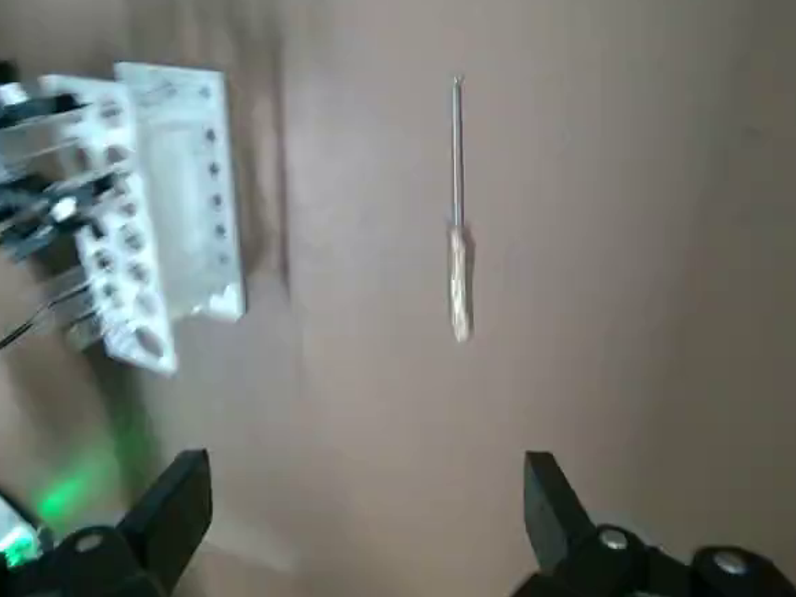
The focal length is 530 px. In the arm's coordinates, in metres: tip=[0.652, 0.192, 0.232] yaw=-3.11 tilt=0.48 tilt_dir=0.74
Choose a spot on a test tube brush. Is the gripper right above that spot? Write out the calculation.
Test tube brush: pixel (457, 223)
Spot straight below the gripper: (520, 213)
Gap right in the image ≈ -0.043 m
Gap up in the image ≈ -0.012 m
Image right, in the arm's axes = (cos(yaw), sin(yaw)) = (cos(-3.11), sin(-3.11)) = (-1.000, -0.032)
Image up, in the arm's axes = (-sin(yaw), cos(yaw)) = (0.032, -1.000)
Move = gap right × image right + gap up × image up = -0.043 × (-1.000, -0.032) + (-0.012) × (0.032, -1.000) = (0.043, 0.013) m
Goal = tip + move = (0.652, 0.192) + (0.043, 0.013) = (0.695, 0.205) m
Distance to move = √(0.043² + 0.013²) = 0.045 m
Lined up (within 0.02 m)? 0.045 ≥ 0.02, so no
